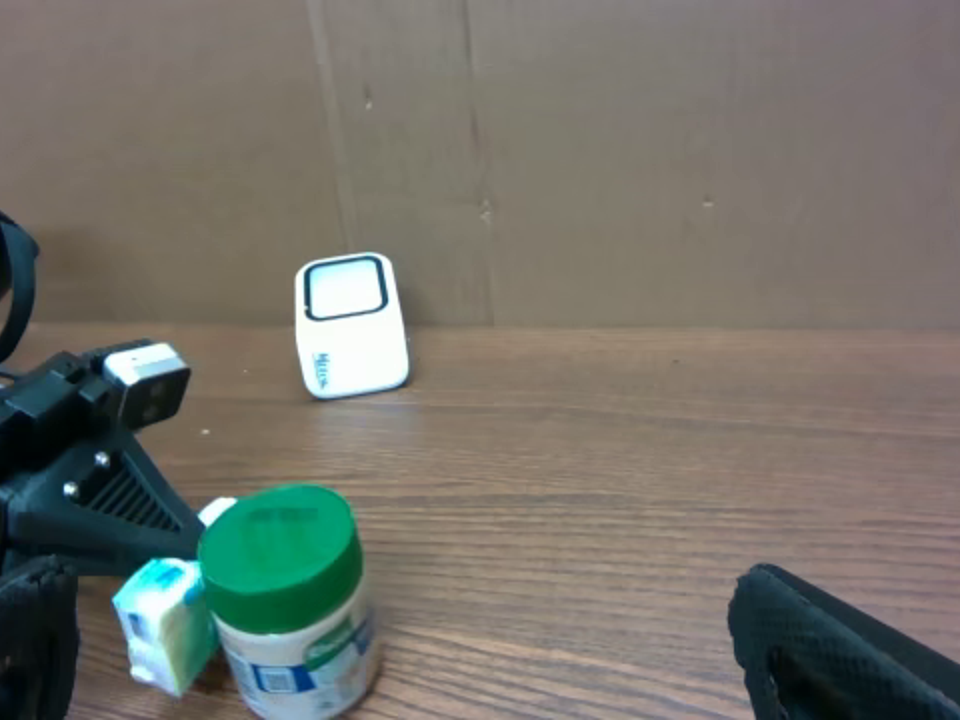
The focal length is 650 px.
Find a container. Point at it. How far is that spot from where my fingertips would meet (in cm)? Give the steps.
Where the fingertips would meet: at (422, 595), depth ≈ 9.5 cm
Container: at (281, 551), depth ≈ 26.1 cm
Forward = object depth - fingertip depth = 26.1 - 9.5 = 16.6 cm
Right of the fingertips ≈ -5.7 cm
Down from the fingertips ≈ 4.3 cm
Distance = √(forward² + right² + down²) = √(16.6² + (-5.7)² + 4.3²) = 18.1 cm
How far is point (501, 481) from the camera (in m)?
0.422
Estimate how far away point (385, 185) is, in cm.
62.9
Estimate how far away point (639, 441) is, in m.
0.443
